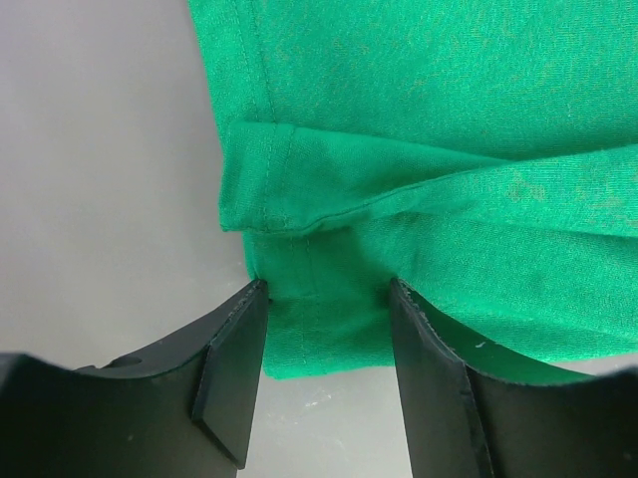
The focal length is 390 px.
Q1. The surface at (x=95, y=330) vs the surface at (x=232, y=96): how much deeper into the scene is the first?
A1. 33 millimeters

Q2. Find the depth of the surface at (x=261, y=404).
A2. 167 millimeters

Q3. How far away does the surface at (x=586, y=227) sit from the point where this was shot?
A3. 124 millimeters

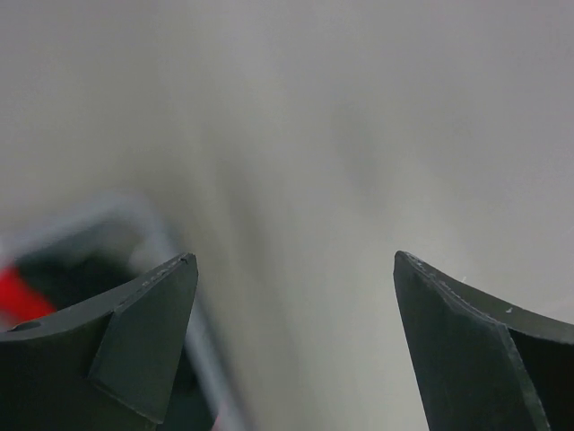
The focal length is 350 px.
Q4. The surface at (x=311, y=152) vs the surface at (x=186, y=324): how much deeper into the scene is the first?
A4. 192 millimeters

Q5. Find the depth of the surface at (x=541, y=196).
A5. 299 millimeters

Q6. How far away does the surface at (x=335, y=390) sit from the point where this was shot?
A6. 334 millimeters

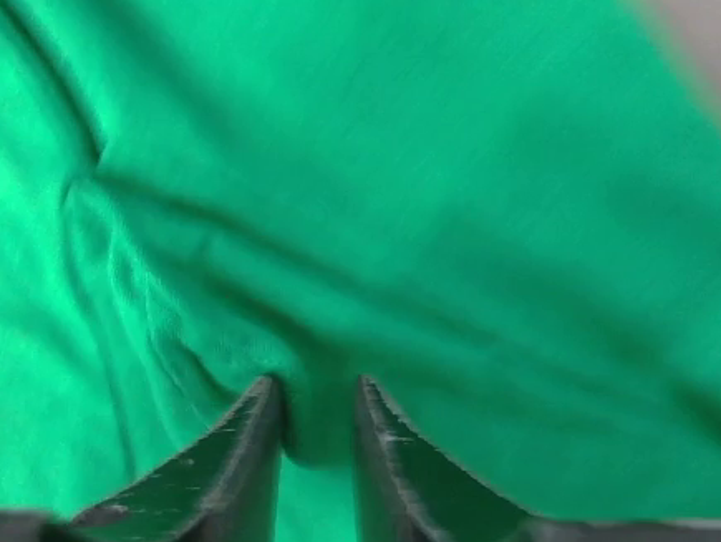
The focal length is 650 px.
Q7. Find the depth of the surface at (x=216, y=70).
A7. 146 millimeters

Q8. How far away does the surface at (x=330, y=438) sit from the point where this was shot?
A8. 158 millimeters

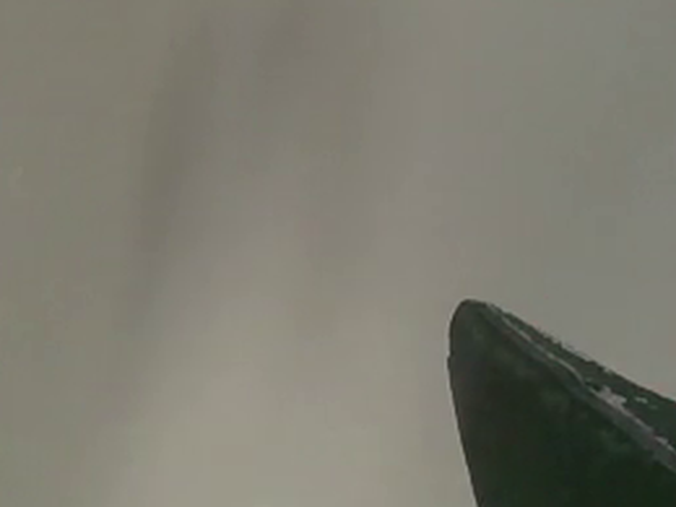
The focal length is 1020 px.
Q9. Find the depth of the surface at (x=58, y=141).
A9. 269 millimeters

Q10. How far away does the surface at (x=287, y=22) sit from the point where this was shot?
A10. 270 millimeters

